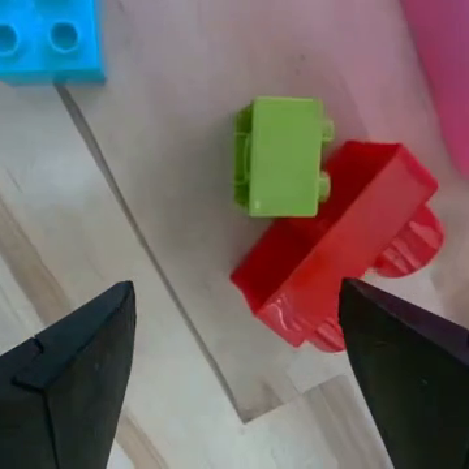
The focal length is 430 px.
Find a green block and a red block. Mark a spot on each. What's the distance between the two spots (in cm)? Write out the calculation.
Green block: pixel (283, 156), depth ~ 11.6 cm
Red block: pixel (339, 248), depth ~ 11.9 cm
Difference across the image ~ 3.0 cm
Depth difference = 11.9 - 11.6 = 0.3 cm
Distance = sqrt(difference across the image**2 + depth difference**2) = sqrt(3.0**2 + 0.3**2) = 3.0 cm
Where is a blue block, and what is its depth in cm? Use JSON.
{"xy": [41, 38], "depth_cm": 11.6}
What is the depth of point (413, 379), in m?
0.08
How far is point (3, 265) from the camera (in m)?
0.14
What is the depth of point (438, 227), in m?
0.13
